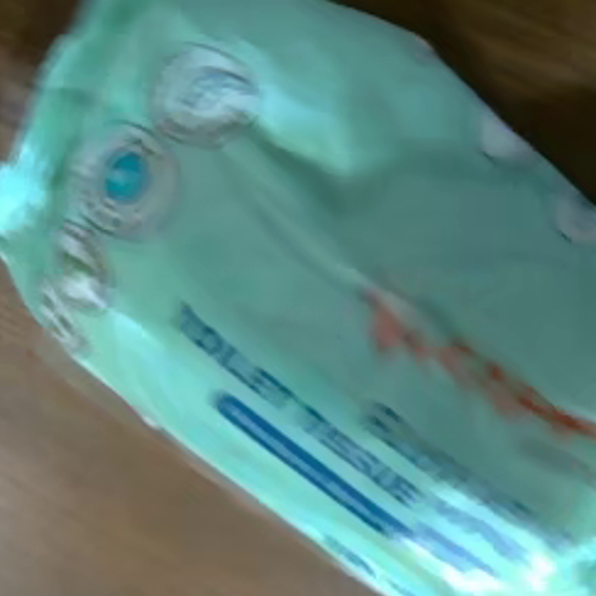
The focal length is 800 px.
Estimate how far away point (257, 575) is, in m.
0.190
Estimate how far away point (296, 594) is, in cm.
18.9
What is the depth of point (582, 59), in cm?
11.2
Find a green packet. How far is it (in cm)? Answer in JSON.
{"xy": [299, 247], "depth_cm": 10.7}
